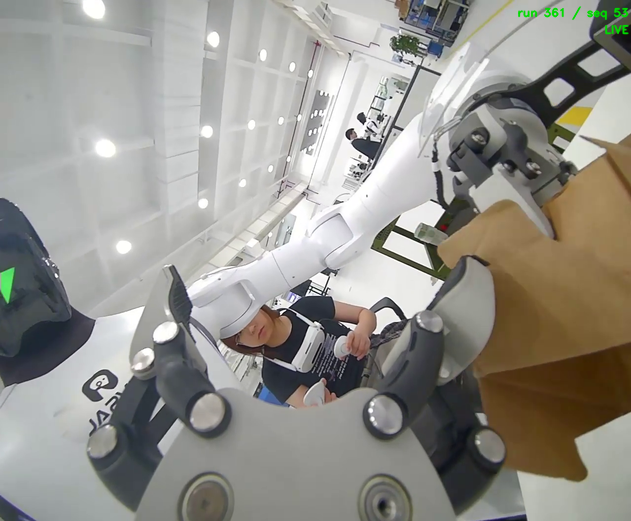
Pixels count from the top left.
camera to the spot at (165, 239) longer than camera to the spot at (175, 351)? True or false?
true
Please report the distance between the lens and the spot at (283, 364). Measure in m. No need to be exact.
0.8 m
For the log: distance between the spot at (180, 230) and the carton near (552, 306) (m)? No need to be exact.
5.2 m
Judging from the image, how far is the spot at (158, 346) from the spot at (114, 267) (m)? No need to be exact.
4.9 m
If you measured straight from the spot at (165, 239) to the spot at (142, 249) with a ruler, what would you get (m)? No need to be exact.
0.4 m
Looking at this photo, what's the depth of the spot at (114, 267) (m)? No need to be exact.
3.7 m
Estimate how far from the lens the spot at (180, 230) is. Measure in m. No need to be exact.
4.5 m
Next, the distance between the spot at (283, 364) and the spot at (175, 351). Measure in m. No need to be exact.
0.9 m
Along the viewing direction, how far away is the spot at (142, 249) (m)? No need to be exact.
4.0 m
